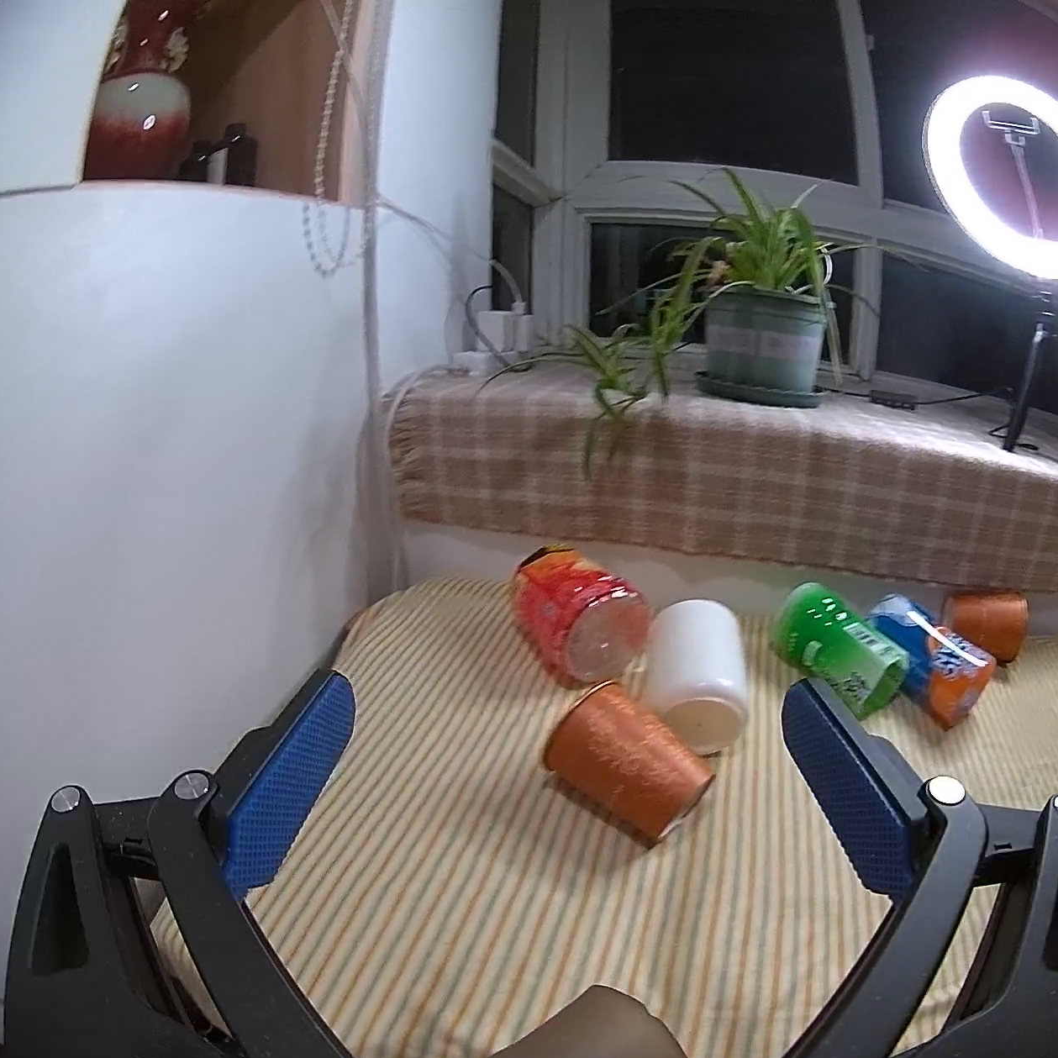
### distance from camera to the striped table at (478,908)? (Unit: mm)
~218 millimetres

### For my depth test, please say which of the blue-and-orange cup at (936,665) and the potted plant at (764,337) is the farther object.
The potted plant

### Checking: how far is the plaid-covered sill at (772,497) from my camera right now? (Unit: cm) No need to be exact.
~44 centimetres

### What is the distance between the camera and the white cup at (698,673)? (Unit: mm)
~315 millimetres

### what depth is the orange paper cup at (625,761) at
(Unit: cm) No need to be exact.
~26 centimetres

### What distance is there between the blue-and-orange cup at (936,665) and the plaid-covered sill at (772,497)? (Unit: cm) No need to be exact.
~21 centimetres

